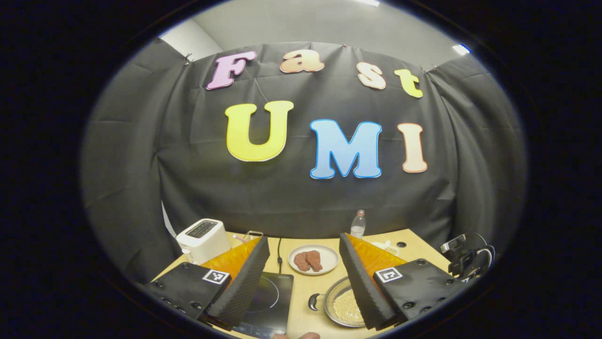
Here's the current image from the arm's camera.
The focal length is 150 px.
Relative to the camera, the spot at pixel (x=417, y=242) sits at a depth of 20in.
Along the camera's viewing axis, the spot at pixel (x=386, y=188) is 25in out.
The scene depth at the spot at pixel (x=329, y=127) is 24in.
